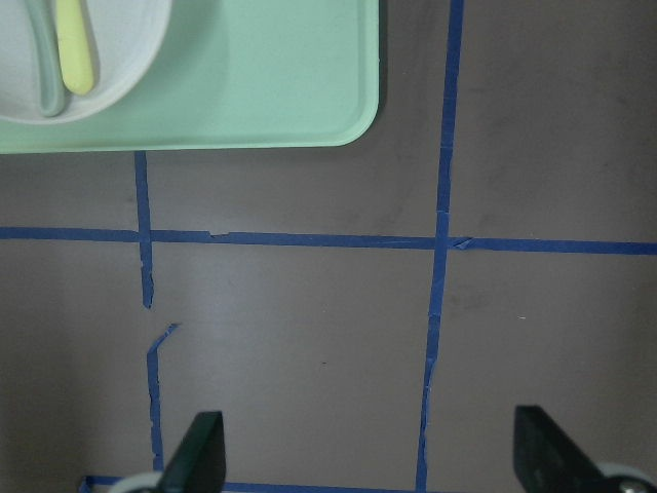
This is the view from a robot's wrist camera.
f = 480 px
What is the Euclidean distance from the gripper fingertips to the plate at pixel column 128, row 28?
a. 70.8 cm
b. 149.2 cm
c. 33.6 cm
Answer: c
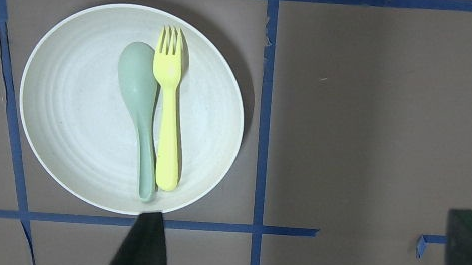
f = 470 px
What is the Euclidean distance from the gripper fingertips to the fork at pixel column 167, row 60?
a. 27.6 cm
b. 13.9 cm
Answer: a
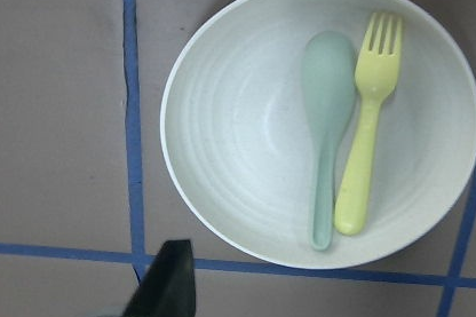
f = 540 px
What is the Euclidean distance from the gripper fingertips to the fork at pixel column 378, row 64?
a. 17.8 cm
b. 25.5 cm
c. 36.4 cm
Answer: a
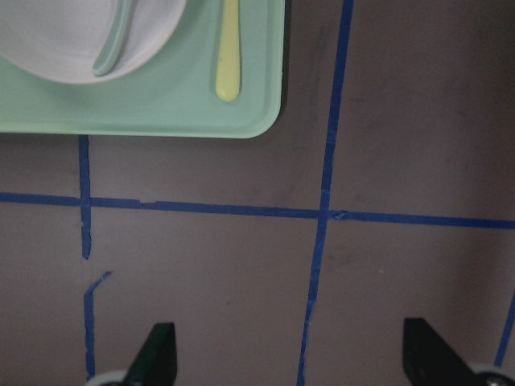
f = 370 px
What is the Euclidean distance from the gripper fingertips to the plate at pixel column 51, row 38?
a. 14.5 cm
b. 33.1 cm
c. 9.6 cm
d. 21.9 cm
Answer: b
